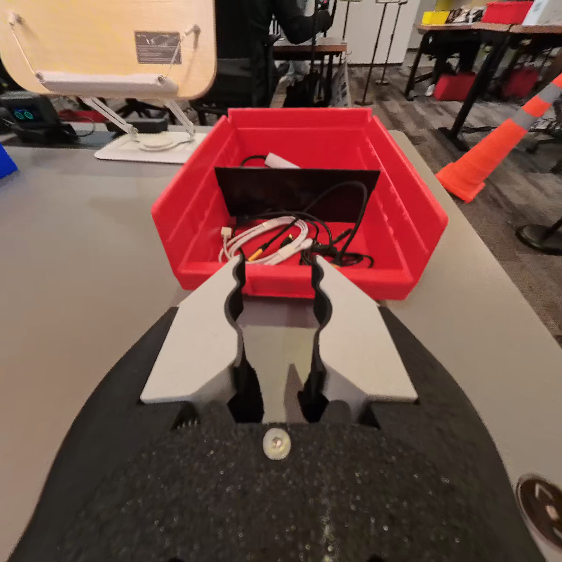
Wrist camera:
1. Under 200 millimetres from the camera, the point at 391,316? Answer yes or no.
Yes.
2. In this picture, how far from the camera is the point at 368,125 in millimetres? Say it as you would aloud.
Three hundred thirty-six millimetres.
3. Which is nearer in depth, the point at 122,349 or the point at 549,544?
The point at 549,544.
